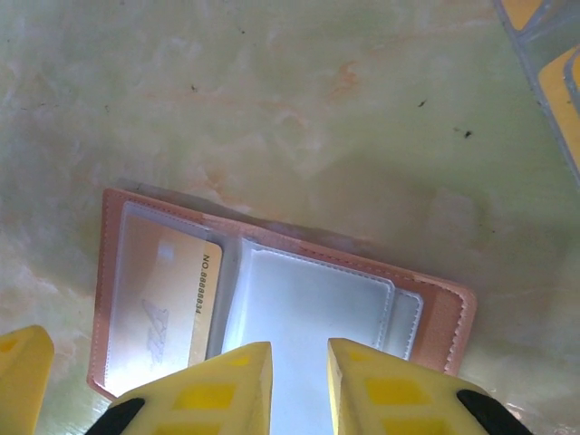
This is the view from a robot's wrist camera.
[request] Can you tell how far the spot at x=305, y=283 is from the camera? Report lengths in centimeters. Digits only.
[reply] 12.6
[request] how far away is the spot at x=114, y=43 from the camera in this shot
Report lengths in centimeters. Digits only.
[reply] 16.4
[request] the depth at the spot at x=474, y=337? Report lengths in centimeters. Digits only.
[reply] 10.9
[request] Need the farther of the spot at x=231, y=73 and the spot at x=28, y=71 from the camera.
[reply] spot at x=28, y=71
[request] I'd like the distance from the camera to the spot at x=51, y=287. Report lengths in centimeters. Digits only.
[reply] 19.7
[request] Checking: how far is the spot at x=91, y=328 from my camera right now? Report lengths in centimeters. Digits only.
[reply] 18.5
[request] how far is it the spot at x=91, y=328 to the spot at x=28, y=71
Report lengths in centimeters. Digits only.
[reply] 14.5
